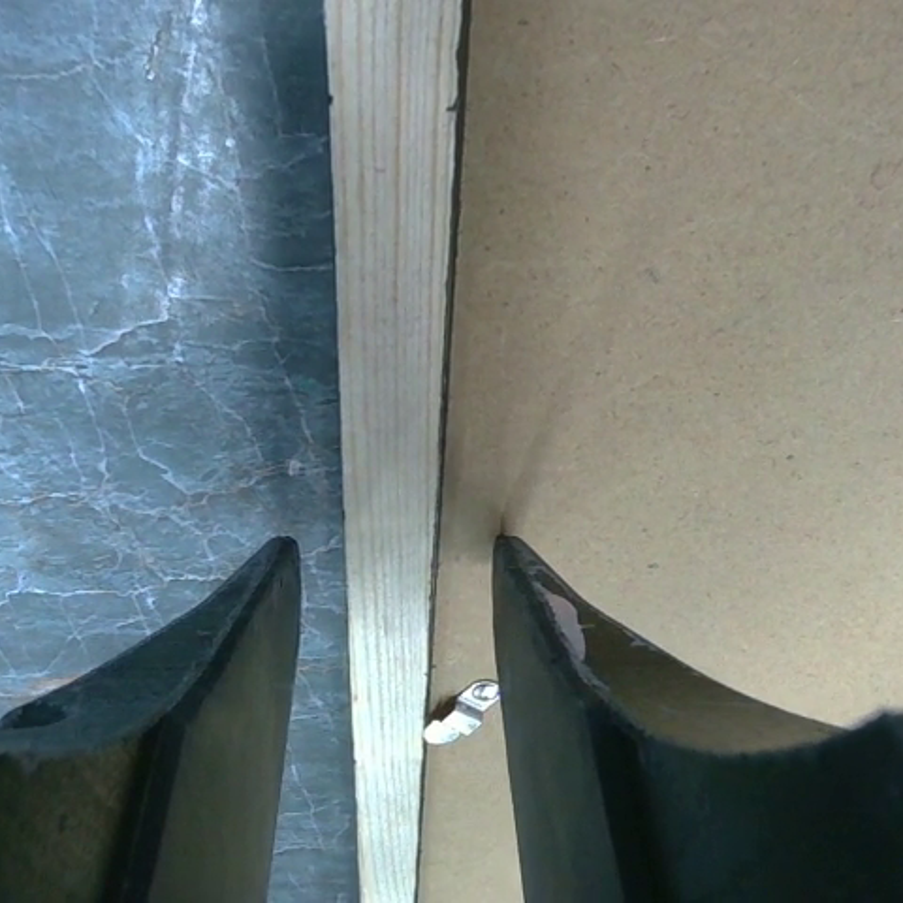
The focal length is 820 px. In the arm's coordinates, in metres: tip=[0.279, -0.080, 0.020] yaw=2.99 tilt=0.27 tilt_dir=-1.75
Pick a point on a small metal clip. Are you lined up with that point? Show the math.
Small metal clip: pixel (454, 725)
Going straight down, the gripper lands at: (393, 535)
Offset right in the picture: about 0.015 m
Offset up in the picture: about -0.072 m
Picture right, in the arm's axes = (cos(yaw), sin(yaw)) = (cos(2.99), sin(2.99)) = (-0.989, 0.151)
Picture up, in the arm's axes = (-sin(yaw), cos(yaw)) = (-0.151, -0.989)
Move = offset right * picture right + offset up * picture up = 0.015 * (-0.989, 0.151) + (-0.072) * (-0.151, -0.989) = (-0.004, 0.073) m
Target = tip + move = (0.279, -0.080) + (-0.004, 0.073) = (0.275, -0.007) m
Distance to move = sqrt((-0.004)^2 + 0.073^2) = 0.073 m
Lined up (within 0.02 m)? 0.073 >= 0.02, so no
